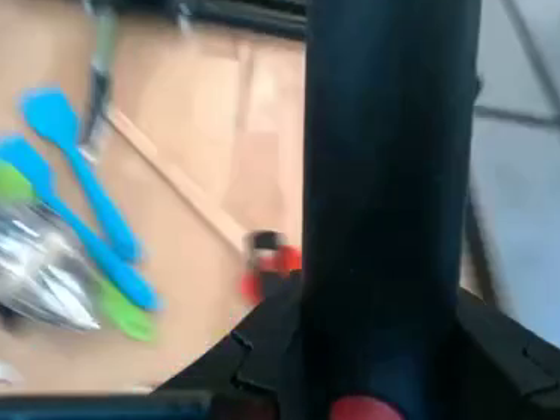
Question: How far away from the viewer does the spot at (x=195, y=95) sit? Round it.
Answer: 53 cm

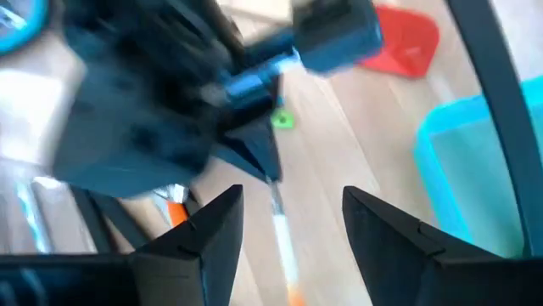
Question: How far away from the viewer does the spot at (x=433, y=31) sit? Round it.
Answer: 25 cm

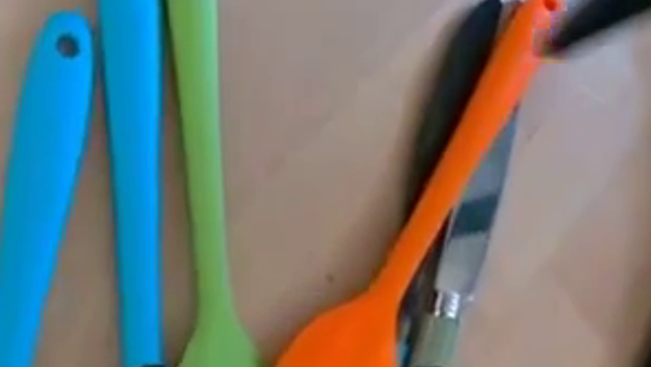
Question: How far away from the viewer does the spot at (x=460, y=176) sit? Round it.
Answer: 25 cm

